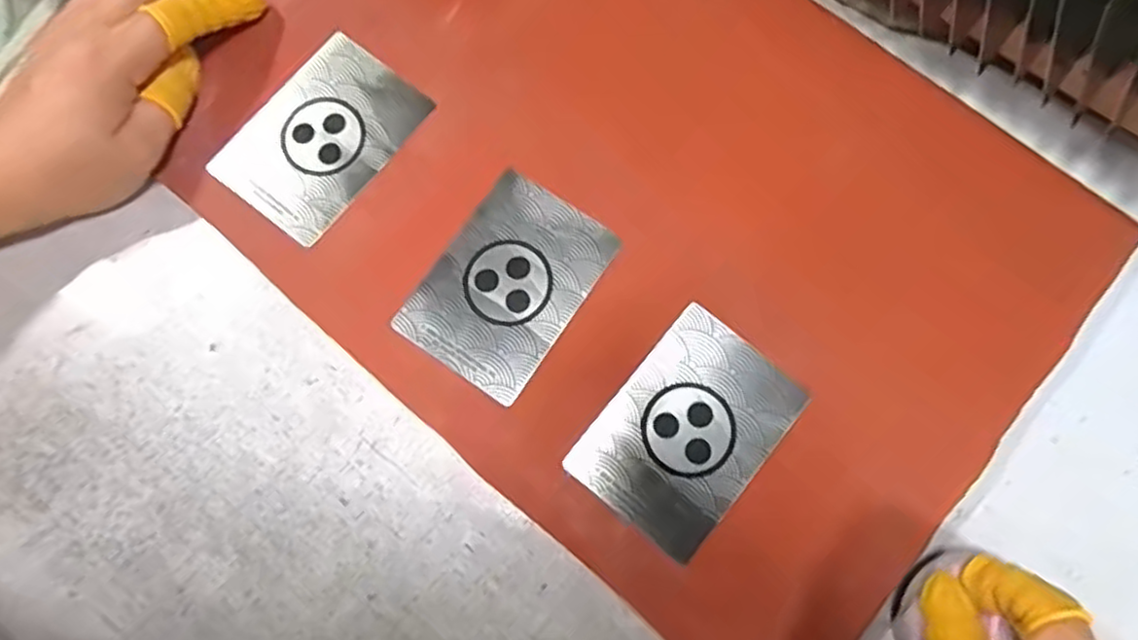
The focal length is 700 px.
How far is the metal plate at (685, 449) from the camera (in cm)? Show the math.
Edge pixels: (753, 346), (618, 516)
Physical size ≈ 8.8 cm
Size in pixels = √((753 − 618)² + (516 − 346)²) = 217 px
Distance from the camera = focal length × physical size / size in pixels = 700 × 8.8 / 217 = 28.4 cm
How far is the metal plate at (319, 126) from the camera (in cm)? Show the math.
Edge pixels: (384, 64), (255, 209)
Physical size ≈ 8.8 cm
Size in pixels = √((384 − 255)² + (209 − 64)²) = 194 px
Distance from the camera = focal length × physical size / size in pixels = 700 × 8.8 / 194 = 31.8 cm
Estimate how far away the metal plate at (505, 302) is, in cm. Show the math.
Edge pixels: (564, 201), (447, 368)
Physical size ≈ 8.7 cm
Size in pixels = √((564 − 447)² + (368 − 201)²) = 204 px
Distance from the camera = focal length × physical size / size in pixels = 700 × 8.7 / 204 = 29.9 cm
